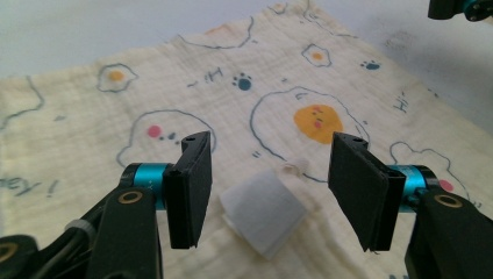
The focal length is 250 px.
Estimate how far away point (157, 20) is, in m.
0.232
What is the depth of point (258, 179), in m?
0.150
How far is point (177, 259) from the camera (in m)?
0.120
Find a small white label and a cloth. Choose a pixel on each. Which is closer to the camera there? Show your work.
Small white label: pixel (264, 212), depth ≈ 13.9 cm
Cloth: pixel (279, 87), depth ≈ 19.9 cm
Depths: 13.9 < 19.9
Answer: small white label
